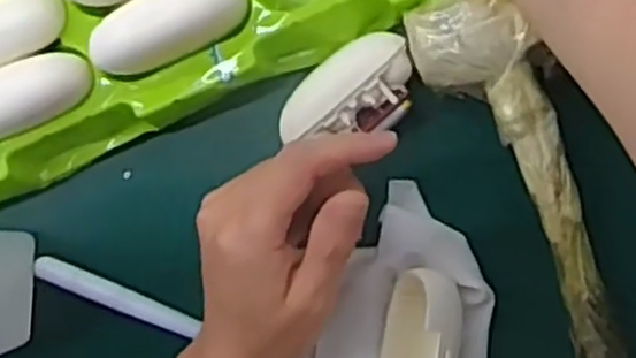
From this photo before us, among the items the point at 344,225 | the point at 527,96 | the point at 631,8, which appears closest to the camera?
the point at 631,8

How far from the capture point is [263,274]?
0.34 m

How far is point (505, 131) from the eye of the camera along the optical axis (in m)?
0.37

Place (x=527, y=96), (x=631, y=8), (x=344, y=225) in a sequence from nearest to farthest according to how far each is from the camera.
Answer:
(x=631, y=8), (x=344, y=225), (x=527, y=96)

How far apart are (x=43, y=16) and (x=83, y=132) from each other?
2.07 inches

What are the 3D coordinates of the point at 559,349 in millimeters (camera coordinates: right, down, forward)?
(106, 75, 382)

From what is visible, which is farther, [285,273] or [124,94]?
[124,94]

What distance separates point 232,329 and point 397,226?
0.09 metres

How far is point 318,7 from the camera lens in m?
0.38

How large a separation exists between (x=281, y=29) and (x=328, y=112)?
1.60 inches

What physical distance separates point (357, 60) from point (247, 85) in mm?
52

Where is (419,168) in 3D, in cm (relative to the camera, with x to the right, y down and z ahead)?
(4.5, -0.5, 39.4)

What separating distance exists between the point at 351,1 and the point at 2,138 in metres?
0.16

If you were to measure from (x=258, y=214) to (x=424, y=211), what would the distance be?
0.09 m

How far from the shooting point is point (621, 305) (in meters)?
0.37

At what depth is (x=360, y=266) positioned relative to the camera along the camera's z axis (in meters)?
0.39

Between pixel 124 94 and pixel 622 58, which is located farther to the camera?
pixel 124 94

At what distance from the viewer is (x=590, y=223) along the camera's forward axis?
1.220 feet

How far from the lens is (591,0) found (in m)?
0.30

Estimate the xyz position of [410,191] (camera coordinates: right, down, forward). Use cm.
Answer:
(4.1, 0.6, 39.4)

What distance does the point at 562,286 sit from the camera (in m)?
0.37

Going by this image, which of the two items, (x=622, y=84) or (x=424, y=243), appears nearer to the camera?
(x=622, y=84)

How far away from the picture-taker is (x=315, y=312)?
34.4 cm
